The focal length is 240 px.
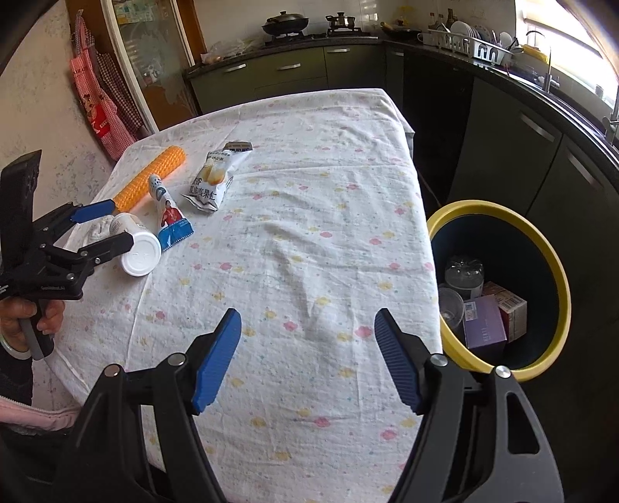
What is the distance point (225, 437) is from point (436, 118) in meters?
1.203

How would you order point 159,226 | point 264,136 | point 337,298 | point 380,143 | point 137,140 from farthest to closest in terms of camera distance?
point 137,140 > point 264,136 > point 380,143 > point 159,226 > point 337,298

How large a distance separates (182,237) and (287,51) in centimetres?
145.7

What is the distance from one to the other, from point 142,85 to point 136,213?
102.7cm

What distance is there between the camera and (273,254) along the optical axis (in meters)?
0.193

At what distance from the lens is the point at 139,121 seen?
782 millimetres

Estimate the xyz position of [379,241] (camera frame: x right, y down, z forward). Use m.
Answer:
(0.059, -0.010, 0.186)

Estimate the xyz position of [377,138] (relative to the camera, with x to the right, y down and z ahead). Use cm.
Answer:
(9.4, -15.3, 28.1)

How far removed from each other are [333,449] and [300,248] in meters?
0.150

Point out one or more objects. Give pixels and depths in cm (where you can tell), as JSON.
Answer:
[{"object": "yellow-rimmed bin", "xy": [557, 271]}, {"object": "table", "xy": [310, 216], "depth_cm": 21.3}]

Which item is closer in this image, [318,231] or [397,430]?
[397,430]

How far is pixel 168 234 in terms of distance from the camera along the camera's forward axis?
21.3 cm

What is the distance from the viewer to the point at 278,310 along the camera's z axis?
0.538 ft

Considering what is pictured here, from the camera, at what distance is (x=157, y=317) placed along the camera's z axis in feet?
0.565

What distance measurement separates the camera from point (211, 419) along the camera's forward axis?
121 millimetres

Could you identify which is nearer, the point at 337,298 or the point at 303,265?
the point at 337,298

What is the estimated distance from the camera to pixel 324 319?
15.5 cm

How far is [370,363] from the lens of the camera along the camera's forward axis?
0.133 meters
